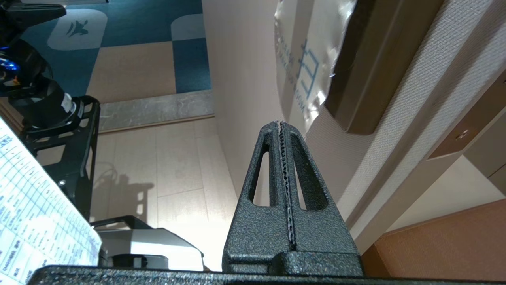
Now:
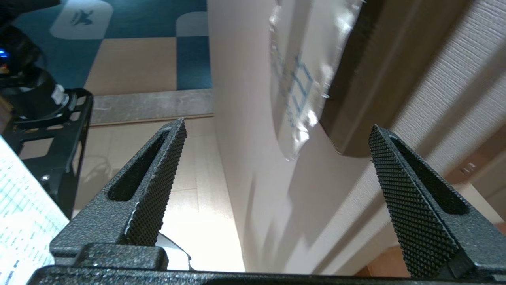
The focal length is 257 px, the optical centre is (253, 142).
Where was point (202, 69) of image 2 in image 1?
[200, 71]
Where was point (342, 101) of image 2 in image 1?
[345, 83]
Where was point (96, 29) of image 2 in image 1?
[92, 38]
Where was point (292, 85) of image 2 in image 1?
[299, 71]
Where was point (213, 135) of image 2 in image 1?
[215, 135]
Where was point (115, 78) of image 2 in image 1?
[115, 85]
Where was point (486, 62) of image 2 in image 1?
[468, 36]
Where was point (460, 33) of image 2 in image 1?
[445, 13]
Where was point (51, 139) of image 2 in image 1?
[63, 146]
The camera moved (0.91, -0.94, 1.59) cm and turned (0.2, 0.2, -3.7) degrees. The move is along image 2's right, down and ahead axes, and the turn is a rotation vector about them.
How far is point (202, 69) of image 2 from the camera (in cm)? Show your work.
In image 1: (200, 71)
Lens distortion: small
Corrected for the turn = (200, 71) rotated by (-0.2, -0.2, 3.7) degrees = (204, 69)
Parallax in x = 204 - 202 = 2 px, too small to triangulate
Estimated depth ≈ 175.5 cm
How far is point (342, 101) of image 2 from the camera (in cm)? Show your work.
In image 1: (345, 83)
Lens distortion: small
Corrected for the turn = (345, 83) rotated by (-0.2, -0.2, 3.7) degrees = (347, 90)
Parallax in y = 90 - 101 = -11 px
Pixels from centre = 90 - 142 = -52 px
Depth = (focal length × move down - pixels from centre × move ahead) / parallax = (257 × (-0.94) - (-52) × 1.59) / (-11) = (-241.58 - (-82.68)) / (-11) = -158.9 / (-11) = 14.4 cm
